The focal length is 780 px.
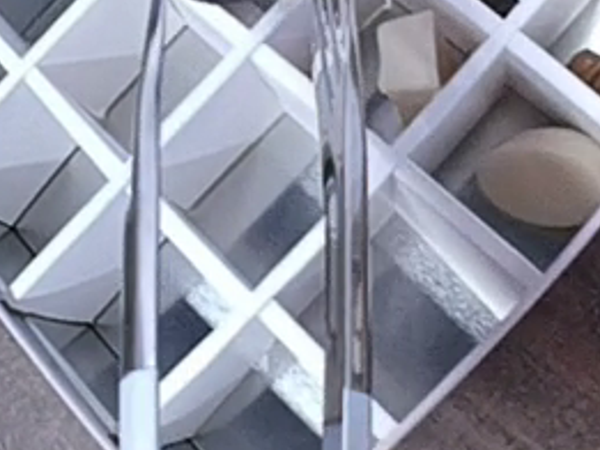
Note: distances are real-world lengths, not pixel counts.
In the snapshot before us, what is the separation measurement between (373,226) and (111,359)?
0.289 ft

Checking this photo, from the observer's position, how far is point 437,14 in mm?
188

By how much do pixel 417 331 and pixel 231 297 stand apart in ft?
0.205

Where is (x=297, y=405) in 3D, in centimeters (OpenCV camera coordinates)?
(0.0, 5.1, 21.7)

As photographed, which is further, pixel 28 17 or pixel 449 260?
pixel 28 17

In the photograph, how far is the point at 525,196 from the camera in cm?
19.7

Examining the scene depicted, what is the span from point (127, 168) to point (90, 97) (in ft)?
0.172

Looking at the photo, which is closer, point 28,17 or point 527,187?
point 527,187

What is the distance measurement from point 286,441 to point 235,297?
60mm

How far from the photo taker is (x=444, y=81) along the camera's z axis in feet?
0.621

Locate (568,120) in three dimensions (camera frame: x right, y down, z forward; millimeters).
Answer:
(67, -25, 184)

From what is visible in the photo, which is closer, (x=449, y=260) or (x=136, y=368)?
(x=136, y=368)

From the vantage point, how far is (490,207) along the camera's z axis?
0.214m

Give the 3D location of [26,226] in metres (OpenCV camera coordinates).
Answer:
(-0.088, 0.001, 0.242)

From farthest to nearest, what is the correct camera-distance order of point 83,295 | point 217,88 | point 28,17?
1. point 28,17
2. point 83,295
3. point 217,88

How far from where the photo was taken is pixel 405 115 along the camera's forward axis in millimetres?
201

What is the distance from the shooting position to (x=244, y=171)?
0.762ft

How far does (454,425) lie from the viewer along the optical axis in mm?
211

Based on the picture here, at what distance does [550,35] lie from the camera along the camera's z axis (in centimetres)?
20.6

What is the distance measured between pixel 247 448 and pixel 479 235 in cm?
9.6

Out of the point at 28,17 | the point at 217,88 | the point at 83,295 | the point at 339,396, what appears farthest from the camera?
the point at 28,17

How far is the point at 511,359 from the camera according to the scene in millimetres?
211
